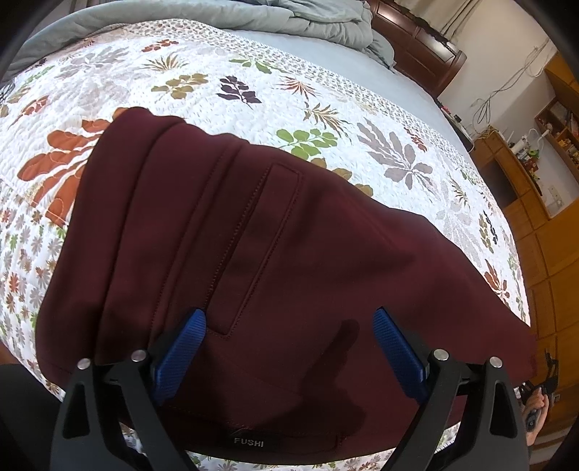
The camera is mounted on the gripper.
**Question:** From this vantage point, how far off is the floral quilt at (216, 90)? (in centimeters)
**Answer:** About 22.1 cm.

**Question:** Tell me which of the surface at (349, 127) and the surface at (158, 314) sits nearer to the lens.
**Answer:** The surface at (158, 314).

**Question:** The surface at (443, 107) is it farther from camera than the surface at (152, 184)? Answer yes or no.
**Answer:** Yes.

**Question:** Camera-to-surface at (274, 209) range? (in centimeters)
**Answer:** About 10.7 cm.

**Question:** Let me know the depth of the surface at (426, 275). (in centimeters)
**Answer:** About 15.4 cm.

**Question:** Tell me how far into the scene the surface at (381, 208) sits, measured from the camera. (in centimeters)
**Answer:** About 17.3 cm.

